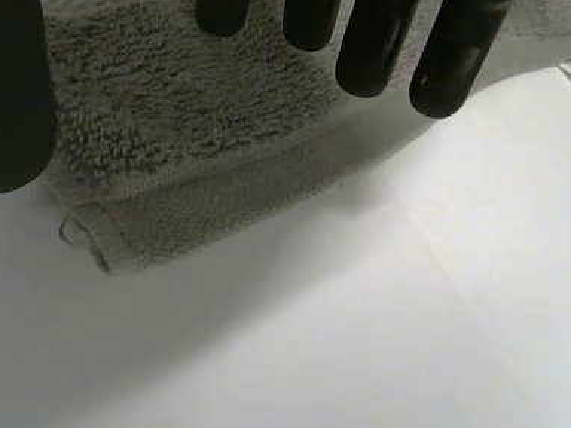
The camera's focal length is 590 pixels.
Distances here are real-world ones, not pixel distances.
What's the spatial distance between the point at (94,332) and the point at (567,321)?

0.209 m

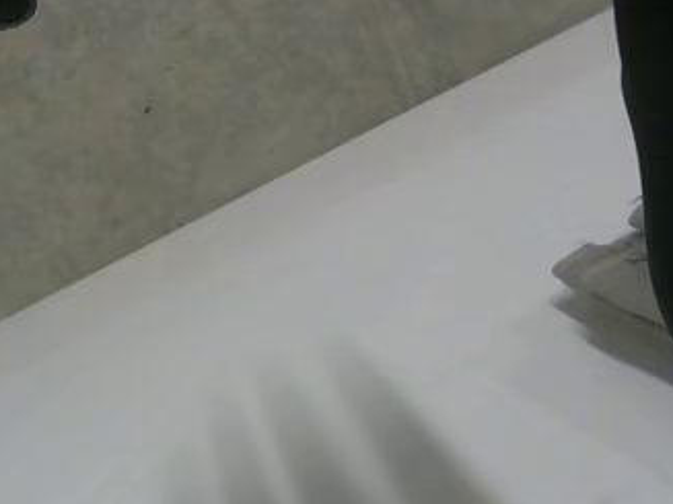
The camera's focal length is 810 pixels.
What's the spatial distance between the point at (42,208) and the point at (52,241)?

0.029 m

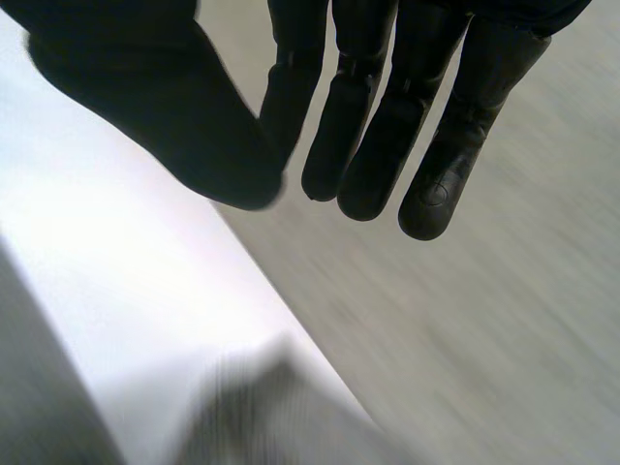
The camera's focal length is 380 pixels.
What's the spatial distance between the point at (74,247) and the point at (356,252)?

0.396 m

